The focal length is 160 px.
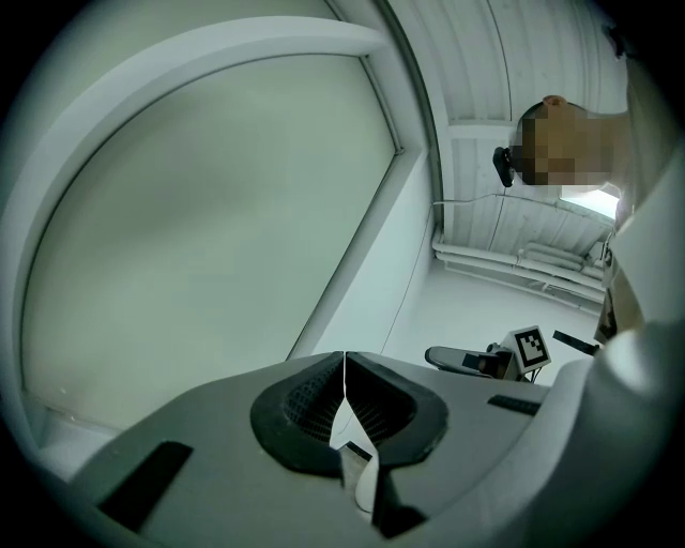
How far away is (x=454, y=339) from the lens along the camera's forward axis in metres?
1.579

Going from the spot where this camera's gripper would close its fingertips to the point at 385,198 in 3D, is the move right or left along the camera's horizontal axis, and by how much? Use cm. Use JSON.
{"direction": "right", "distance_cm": 22.4}

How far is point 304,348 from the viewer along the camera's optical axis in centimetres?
57.8

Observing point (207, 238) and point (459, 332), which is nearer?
point (207, 238)

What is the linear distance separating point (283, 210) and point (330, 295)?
1.236 feet

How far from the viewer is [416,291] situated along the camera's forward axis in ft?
5.576

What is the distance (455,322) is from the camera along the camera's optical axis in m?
1.667

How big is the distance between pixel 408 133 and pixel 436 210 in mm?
1086

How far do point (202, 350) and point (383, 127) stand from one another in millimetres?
1558

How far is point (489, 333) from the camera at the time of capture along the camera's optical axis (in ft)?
4.666

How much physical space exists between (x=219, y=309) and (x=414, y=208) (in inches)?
50.06

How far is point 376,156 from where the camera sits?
2.928 ft

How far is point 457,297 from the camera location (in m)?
1.803

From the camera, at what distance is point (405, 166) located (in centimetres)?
98.8

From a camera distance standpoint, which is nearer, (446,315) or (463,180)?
(463,180)

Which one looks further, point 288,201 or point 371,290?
point 371,290

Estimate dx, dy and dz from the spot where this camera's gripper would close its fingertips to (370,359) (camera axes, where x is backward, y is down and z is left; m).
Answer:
(0.017, 0.000, -0.008)

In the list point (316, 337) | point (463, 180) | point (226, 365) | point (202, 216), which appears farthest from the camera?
point (463, 180)

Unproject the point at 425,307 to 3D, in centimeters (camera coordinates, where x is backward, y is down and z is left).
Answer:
(-191.3, 43.6, -101.5)

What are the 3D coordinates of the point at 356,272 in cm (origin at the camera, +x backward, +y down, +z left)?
(-68.0, -0.5, -4.8)

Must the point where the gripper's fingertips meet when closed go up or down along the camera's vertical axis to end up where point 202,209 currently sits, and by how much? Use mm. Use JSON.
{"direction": "up", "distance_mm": 210}

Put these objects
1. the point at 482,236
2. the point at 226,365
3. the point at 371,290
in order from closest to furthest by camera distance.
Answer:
the point at 226,365
the point at 371,290
the point at 482,236

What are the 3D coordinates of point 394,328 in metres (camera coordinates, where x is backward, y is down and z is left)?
(-1.322, 0.471, -0.420)

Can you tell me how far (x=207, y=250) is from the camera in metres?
0.329

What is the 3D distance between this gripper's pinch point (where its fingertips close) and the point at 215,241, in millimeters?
433

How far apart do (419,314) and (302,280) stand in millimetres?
1764

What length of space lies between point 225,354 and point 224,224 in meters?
0.378
